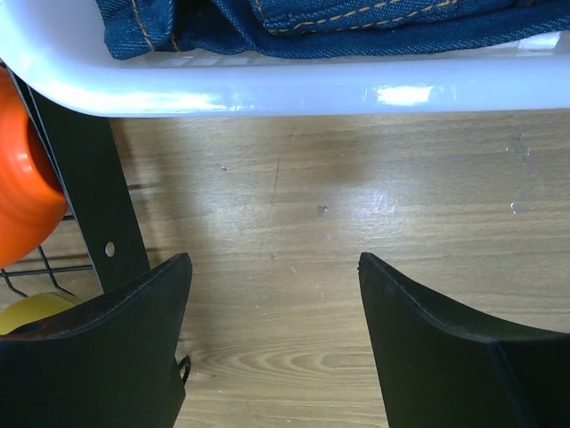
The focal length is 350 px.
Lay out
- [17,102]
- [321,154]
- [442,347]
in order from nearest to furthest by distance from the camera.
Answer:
[442,347] → [17,102] → [321,154]

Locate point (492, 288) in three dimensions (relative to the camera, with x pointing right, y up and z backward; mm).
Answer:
(140, -49, -236)

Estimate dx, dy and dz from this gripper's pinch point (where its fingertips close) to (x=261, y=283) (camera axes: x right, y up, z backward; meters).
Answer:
(-0.013, -0.029, -0.102)

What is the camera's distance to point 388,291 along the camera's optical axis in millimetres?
105

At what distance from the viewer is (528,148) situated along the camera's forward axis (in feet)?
0.659

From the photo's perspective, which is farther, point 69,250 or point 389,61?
point 69,250

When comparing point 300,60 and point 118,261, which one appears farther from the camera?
point 118,261

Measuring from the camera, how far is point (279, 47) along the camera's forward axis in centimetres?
11.3

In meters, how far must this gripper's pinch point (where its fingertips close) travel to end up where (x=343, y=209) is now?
0.090

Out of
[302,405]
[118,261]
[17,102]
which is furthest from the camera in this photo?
[302,405]

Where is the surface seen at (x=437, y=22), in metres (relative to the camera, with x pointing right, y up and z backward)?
(0.045, 0.058, -0.105)

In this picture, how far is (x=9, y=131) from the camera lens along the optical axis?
14.4 cm

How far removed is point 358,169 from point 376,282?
10.8 cm

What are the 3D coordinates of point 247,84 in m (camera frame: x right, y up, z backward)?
(-0.012, 0.039, -0.103)

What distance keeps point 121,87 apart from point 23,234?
0.333 feet

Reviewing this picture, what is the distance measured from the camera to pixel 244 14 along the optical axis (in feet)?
0.364

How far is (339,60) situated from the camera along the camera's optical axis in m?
0.110

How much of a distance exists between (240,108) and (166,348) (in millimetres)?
83

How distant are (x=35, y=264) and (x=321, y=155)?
8.96 inches

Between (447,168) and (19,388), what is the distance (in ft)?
0.705

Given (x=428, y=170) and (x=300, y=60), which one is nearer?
(x=300, y=60)

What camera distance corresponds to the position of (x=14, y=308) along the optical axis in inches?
7.42

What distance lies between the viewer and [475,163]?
0.207m

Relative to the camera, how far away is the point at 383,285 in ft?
0.364

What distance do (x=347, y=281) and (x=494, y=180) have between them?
0.112 m

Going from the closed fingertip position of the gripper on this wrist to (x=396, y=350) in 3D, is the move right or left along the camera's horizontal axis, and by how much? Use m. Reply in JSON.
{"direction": "right", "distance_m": 0.037}

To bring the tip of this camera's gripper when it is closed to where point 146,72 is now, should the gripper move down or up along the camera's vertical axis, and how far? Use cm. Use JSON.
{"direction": "up", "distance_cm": 6.3}
